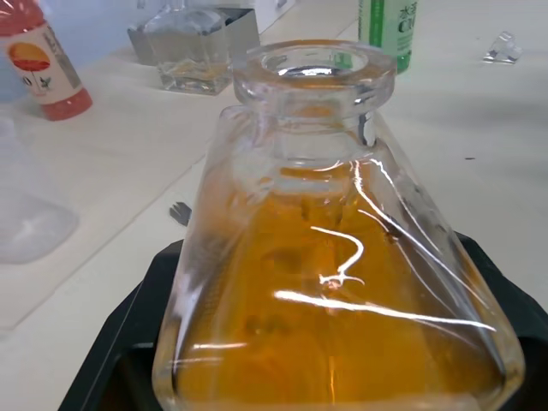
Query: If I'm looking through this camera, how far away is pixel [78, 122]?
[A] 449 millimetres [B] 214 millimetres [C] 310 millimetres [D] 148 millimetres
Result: [A] 449 millimetres
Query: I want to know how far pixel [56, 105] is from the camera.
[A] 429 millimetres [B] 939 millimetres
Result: [A] 429 millimetres
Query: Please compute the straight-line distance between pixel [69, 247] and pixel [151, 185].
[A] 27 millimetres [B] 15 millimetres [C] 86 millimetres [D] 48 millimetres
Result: [C] 86 millimetres
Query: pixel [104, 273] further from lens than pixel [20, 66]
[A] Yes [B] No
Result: [B] No
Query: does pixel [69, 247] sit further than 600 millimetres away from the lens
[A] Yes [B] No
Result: [B] No
